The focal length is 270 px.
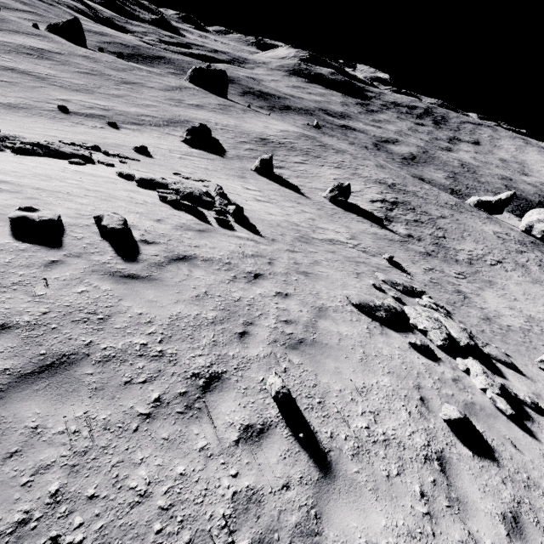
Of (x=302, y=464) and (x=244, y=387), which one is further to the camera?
(x=244, y=387)

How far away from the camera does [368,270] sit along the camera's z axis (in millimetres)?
13664

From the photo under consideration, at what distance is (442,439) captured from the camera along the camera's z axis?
5.07 meters

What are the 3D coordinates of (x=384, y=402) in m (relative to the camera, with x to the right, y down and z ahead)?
(2.25, 2.61, 5.43)

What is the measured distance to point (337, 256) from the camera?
13.9 meters

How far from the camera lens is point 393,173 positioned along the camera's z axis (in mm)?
51844

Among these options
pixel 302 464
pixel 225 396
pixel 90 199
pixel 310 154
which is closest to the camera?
pixel 302 464

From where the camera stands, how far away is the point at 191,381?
172 inches

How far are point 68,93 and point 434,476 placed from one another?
56.6 m

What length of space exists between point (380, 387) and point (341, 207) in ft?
78.3

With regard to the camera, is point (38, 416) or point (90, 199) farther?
point (90, 199)

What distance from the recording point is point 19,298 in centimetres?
448

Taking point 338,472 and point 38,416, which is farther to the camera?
point 338,472

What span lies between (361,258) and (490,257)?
22.0 m

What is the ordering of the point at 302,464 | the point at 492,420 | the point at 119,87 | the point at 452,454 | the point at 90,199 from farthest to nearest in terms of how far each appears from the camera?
the point at 119,87 > the point at 90,199 > the point at 492,420 > the point at 452,454 > the point at 302,464

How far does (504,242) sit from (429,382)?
38.7 meters

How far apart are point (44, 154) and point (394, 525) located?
18716mm

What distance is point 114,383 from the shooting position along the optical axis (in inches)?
153

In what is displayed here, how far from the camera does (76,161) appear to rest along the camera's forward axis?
1320 cm

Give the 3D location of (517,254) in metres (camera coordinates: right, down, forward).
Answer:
(28.88, -2.05, 32.03)

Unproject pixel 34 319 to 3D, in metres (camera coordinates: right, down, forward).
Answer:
(-3.72, 0.74, 4.25)

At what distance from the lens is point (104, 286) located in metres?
5.46

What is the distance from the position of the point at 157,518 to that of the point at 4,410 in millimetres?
2156
